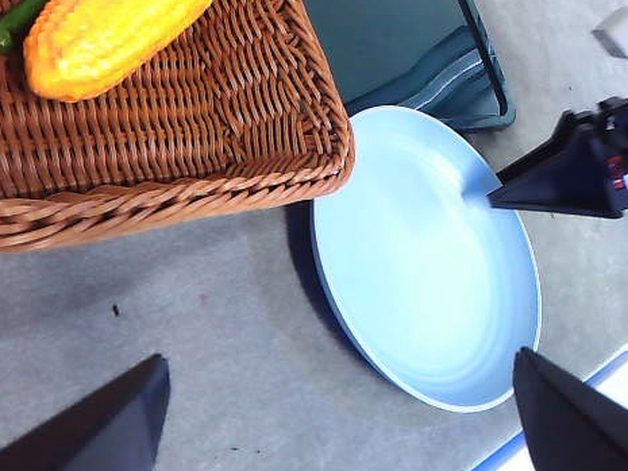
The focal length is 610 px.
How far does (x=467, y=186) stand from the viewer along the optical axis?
1.497 feet

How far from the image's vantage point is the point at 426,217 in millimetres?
424

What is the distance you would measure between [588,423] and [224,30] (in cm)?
29.6

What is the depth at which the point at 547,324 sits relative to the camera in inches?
18.50

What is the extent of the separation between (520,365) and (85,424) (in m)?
0.076

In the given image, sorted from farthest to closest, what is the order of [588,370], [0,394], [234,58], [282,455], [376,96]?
[588,370] > [376,96] > [234,58] > [282,455] > [0,394]

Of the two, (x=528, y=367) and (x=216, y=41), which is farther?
(x=216, y=41)

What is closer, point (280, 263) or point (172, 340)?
point (172, 340)

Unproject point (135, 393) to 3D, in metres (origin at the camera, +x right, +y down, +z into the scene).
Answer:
(-0.030, 0.027, 0.107)

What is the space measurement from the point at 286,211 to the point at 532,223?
0.819 feet

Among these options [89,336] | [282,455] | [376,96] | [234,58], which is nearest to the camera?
[89,336]

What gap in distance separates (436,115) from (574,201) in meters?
0.129

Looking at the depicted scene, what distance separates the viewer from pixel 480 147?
1.636 feet

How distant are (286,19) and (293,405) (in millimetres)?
201

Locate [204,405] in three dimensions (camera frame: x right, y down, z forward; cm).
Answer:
(-5.0, 7.9, 28.9)

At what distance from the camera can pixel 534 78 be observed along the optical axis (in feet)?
1.962

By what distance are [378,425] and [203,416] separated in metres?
0.106

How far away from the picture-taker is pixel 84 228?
22.1 centimetres

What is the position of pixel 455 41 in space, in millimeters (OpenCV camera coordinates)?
(124, -170, 528)

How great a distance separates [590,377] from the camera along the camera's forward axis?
1.587 ft

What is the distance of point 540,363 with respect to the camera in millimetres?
110

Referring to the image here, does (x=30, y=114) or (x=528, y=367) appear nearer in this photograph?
(x=528, y=367)

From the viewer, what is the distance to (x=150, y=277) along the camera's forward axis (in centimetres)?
29.5
